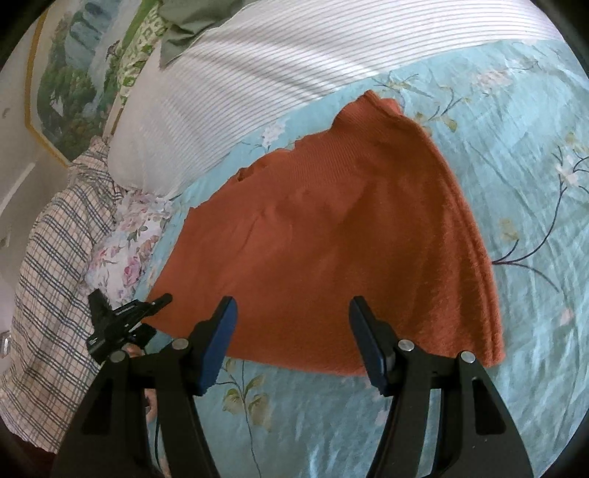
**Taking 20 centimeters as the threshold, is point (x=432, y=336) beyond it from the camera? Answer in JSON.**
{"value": false}

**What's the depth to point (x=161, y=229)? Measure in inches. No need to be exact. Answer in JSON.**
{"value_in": 25}

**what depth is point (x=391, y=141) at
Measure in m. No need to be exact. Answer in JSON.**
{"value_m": 0.19}

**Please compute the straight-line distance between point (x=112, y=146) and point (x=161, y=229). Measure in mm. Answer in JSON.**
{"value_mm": 384}

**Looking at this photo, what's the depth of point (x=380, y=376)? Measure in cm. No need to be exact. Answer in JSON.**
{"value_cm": 6}

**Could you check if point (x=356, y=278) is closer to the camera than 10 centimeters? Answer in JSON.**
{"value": false}

